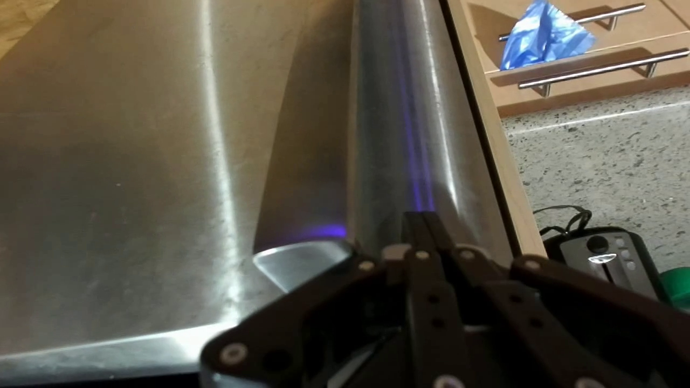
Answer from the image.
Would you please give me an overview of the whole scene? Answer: A dark gripper reaches in from the bottom of the view, in front of a large, shiny metal surface with a raised, handle-like part. To the right are light brown fronts with metal bar handles and a crumpled blue item, above a speckled grey surface. A black and silver object with a dark cord sits at the lower right, next to something green.
How far away does the surface at <451, 324> sit from the point where this was shot, in inches? Answer: 3.5 inches
the point at <607, 258> vs the point at <598, 156>, which is further away Answer: the point at <607, 258>
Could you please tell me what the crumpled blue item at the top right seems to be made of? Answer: It seems to be made of thin plastic.
Which is further into the scene, the surface at <519, 130> or the surface at <538, 199>? Answer: the surface at <538, 199>
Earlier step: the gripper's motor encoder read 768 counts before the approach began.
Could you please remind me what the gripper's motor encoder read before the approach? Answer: 768 counts
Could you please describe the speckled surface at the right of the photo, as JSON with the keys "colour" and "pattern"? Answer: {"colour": "grey", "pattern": "speckled"}
